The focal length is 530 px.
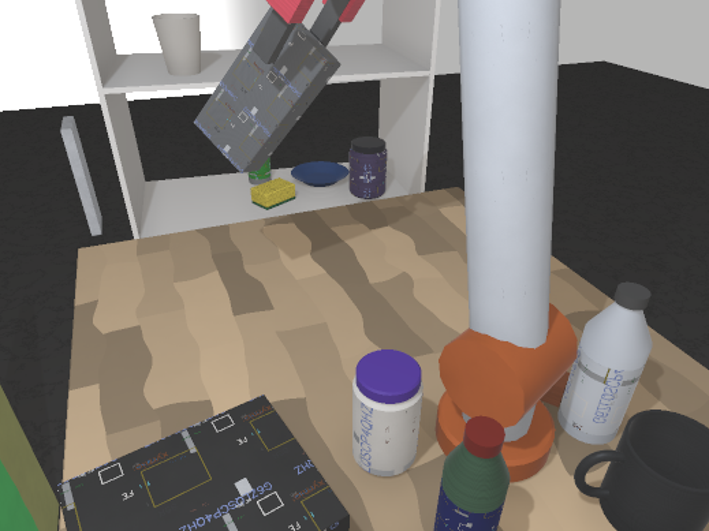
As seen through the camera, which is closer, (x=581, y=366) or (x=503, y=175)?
(x=503, y=175)

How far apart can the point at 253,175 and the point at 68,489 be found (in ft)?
3.042

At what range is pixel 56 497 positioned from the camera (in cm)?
124.7

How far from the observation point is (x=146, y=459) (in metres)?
0.499

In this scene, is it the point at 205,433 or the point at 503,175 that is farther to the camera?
the point at 205,433

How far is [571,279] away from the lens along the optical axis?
2.859ft

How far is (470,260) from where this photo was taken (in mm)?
478

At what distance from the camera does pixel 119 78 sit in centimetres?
98.0

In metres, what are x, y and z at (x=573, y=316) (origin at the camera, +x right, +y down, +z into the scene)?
(0.326, 0.075, 0.786)

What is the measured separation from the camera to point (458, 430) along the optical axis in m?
0.557

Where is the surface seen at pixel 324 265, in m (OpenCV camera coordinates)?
(-0.051, 0.000, 0.902)

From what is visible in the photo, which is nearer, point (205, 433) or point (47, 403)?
point (205, 433)

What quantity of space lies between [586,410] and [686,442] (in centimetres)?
9.4

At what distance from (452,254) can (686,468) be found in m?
0.498

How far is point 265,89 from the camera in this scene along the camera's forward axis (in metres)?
0.611

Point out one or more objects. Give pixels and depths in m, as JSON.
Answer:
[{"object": "bottle", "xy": [607, 367], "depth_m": 0.531}, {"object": "jar", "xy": [385, 411], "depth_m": 0.492}, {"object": "box", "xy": [204, 516], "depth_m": 0.450}]

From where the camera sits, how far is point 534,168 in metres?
0.418

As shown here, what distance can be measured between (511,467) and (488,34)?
0.399m
